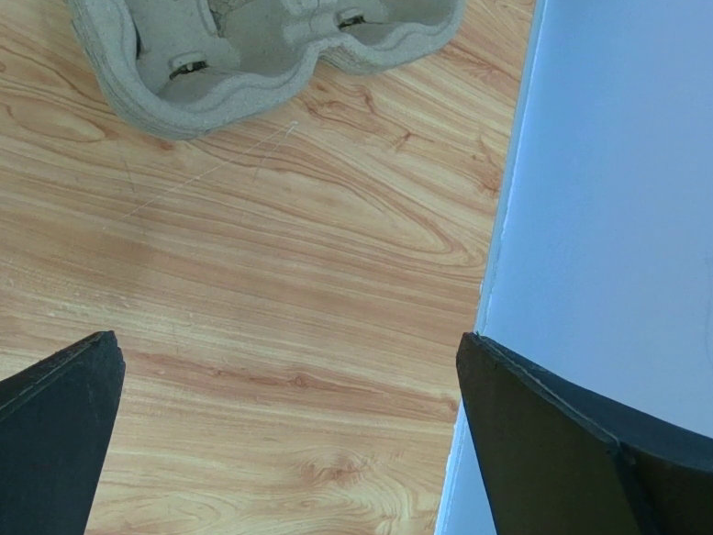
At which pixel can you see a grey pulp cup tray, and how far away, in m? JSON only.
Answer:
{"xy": [258, 19], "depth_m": 0.281}

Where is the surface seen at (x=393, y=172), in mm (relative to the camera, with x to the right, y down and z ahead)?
(23, -63, 400)

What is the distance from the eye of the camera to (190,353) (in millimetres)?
315

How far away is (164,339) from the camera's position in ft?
1.00

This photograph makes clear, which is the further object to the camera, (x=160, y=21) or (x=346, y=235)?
(x=346, y=235)

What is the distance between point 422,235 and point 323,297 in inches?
3.66

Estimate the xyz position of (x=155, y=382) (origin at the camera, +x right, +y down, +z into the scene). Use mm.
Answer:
(-106, 61, 302)

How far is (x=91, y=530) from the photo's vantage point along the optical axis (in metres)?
0.28

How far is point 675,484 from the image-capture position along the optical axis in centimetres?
6.9

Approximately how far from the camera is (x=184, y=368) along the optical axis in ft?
1.03

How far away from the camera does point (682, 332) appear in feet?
1.36

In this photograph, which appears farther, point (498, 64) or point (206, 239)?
point (498, 64)

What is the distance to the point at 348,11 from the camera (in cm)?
34.1

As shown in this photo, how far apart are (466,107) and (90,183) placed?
0.903ft

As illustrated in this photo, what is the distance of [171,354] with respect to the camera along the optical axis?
0.31m

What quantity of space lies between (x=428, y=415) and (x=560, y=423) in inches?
13.58

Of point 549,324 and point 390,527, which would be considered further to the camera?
point 549,324

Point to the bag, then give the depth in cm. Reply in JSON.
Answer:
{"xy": [707, 158], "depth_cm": 43.0}

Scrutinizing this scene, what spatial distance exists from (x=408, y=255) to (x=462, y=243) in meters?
0.06
